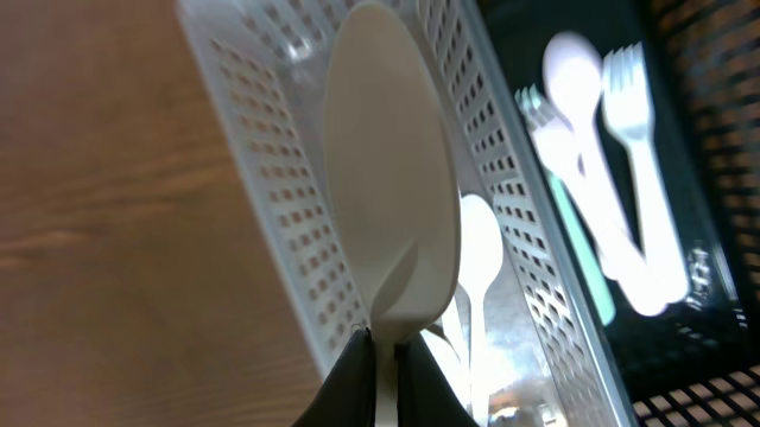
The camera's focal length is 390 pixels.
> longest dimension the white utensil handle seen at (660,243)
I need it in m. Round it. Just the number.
0.10
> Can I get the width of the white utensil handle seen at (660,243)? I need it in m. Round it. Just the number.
0.02
